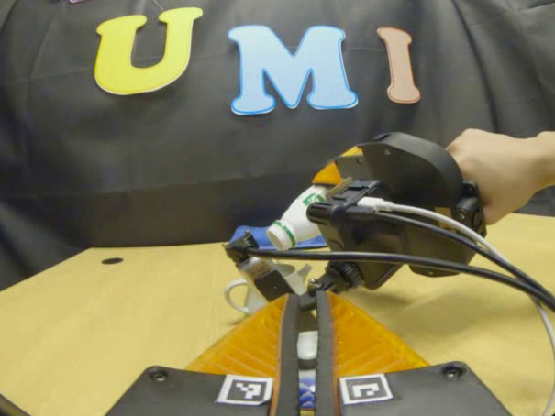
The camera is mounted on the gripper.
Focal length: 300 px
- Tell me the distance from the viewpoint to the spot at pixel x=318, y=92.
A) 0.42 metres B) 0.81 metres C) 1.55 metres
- B)
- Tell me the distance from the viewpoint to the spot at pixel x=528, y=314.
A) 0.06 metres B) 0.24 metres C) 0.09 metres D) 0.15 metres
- B)
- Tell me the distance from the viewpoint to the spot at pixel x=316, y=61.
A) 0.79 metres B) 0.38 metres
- A)
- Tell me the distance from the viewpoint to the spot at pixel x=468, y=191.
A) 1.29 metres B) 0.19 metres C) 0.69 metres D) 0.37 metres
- B)
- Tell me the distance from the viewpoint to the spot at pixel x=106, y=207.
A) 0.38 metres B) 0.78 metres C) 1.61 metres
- B)
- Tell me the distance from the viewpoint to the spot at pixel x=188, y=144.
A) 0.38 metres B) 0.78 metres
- B)
